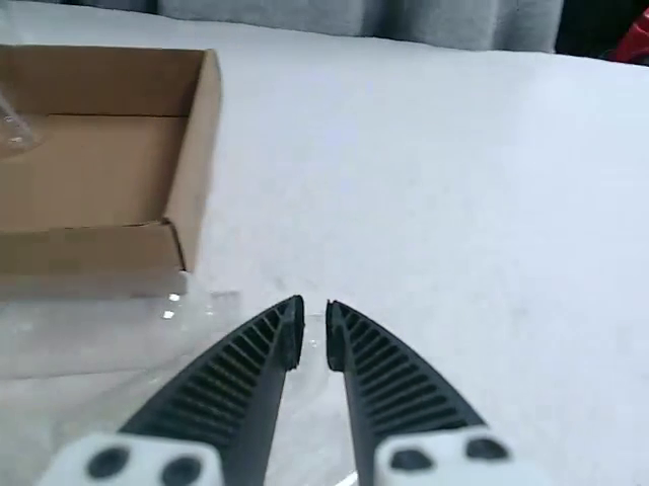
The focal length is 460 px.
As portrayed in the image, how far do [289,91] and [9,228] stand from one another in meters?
0.196

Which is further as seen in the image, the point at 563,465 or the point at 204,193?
the point at 204,193

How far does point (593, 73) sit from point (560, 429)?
1.073ft

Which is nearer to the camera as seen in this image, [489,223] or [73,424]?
[73,424]

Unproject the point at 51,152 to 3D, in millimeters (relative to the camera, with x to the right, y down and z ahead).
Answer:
(-168, -54, 271)

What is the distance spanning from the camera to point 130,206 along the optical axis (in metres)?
0.250

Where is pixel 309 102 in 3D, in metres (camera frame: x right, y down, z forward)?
(-0.019, -0.101, 0.327)

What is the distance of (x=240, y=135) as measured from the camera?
299 millimetres

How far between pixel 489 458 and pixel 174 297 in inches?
6.88

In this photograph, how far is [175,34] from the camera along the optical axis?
37.4 centimetres

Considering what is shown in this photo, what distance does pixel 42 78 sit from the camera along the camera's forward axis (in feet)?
0.896

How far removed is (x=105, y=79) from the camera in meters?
0.278

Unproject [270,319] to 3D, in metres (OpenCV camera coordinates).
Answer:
(-0.018, 0.021, 0.125)

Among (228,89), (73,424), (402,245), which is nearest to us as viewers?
(73,424)

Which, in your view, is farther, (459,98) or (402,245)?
(459,98)

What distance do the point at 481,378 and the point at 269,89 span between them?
245 mm

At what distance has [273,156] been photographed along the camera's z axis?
11.32 inches

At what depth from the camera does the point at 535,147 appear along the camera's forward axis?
1.020ft

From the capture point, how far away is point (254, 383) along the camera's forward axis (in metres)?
0.098

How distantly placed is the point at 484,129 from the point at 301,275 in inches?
7.10

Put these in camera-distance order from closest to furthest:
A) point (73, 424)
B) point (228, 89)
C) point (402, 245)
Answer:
1. point (73, 424)
2. point (402, 245)
3. point (228, 89)

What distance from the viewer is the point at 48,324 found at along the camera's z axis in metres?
0.202

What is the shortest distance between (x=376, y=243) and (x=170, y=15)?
300 millimetres
